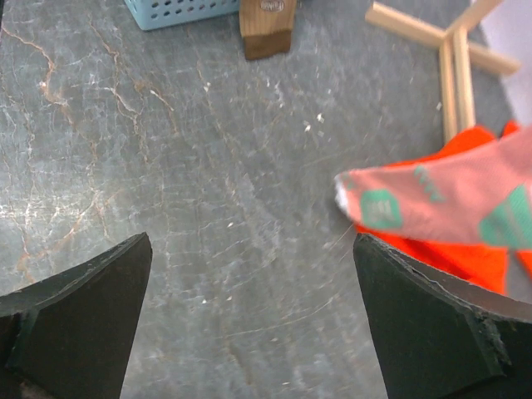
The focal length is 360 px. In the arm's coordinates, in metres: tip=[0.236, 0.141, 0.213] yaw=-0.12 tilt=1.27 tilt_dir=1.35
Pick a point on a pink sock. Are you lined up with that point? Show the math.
Pink sock: pixel (515, 194)
Where the gripper would land if lowered vertically: (182, 294)
Gap right in the image ≈ 0.189 m
Gap up in the image ≈ 0.051 m
Image right, in the arm's axes = (cos(yaw), sin(yaw)) = (cos(-0.12), sin(-0.12)) = (0.993, -0.120)
Image up, in the arm's axes = (-sin(yaw), cos(yaw)) = (0.120, 0.993)
Move = gap right × image right + gap up × image up = 0.189 × (0.993, -0.120) + 0.051 × (0.120, 0.993) = (0.194, 0.028) m
New position = tip + move = (0.236, 0.141) + (0.194, 0.028) = (0.430, 0.169) m
Length of the move = √(0.194² + 0.028²) = 0.196 m
Lined up (within 0.02 m)? 0.196 ≥ 0.02, so no
